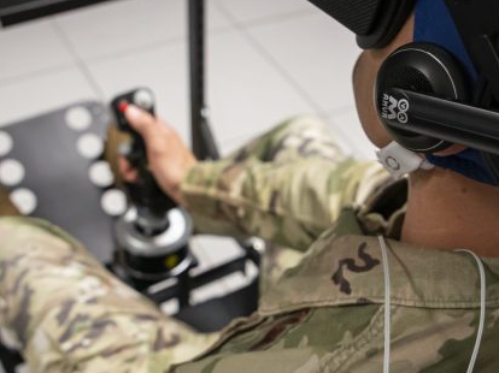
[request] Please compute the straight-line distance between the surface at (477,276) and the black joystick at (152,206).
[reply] They're about 61.1 centimeters apart.
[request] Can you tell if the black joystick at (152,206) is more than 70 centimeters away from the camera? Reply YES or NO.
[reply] YES
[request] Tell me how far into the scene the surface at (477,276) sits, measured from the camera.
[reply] Depth: 57.6 centimeters.
